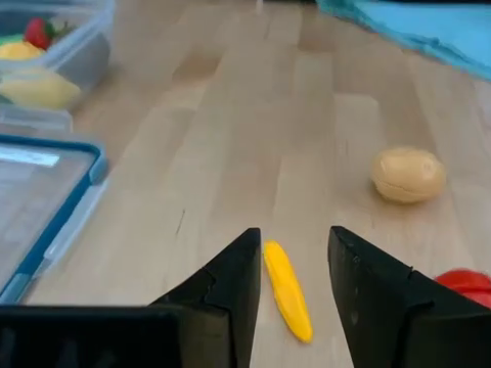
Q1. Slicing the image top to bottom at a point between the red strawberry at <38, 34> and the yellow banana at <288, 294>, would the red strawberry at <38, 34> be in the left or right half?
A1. Left.

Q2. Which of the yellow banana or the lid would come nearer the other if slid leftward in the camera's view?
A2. The yellow banana.

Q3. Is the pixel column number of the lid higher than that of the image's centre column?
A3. No.

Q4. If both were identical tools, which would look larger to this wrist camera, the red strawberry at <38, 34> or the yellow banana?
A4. The yellow banana.

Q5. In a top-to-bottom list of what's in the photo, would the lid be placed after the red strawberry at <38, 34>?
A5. Yes.

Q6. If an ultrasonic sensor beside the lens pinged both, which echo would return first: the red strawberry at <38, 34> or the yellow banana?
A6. The yellow banana.

